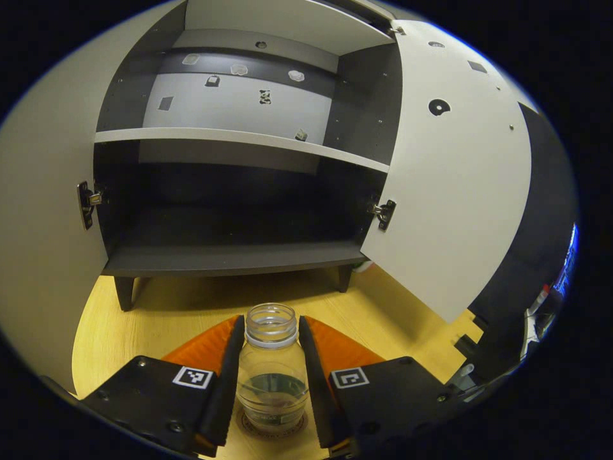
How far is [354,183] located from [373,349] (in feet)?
1.245

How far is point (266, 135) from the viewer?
22.3 centimetres

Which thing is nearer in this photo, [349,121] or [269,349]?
[269,349]

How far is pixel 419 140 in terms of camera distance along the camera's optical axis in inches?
10.66

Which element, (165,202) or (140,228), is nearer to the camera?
(140,228)

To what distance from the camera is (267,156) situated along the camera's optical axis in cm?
46.8

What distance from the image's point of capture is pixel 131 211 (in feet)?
0.977

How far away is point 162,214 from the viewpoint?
0.345m

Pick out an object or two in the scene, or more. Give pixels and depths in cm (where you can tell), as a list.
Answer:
- clear glass bottle (272, 373)
- round brown coaster (250, 427)
- wooden table (171, 313): 27.0 cm
- white cabinet (241, 191): 48.6 cm

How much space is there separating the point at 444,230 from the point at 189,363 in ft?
1.067

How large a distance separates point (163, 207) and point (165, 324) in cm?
28.8

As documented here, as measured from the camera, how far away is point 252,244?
32.6 cm

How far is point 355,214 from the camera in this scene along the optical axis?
0.420 metres

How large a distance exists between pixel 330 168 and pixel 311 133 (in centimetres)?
12.6

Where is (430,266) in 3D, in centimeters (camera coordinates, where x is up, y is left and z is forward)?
(-6.1, -19.2, 26.8)

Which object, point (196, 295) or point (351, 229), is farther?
point (351, 229)

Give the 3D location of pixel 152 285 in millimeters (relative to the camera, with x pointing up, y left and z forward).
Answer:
(-127, 303, 308)

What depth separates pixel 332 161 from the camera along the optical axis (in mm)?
491
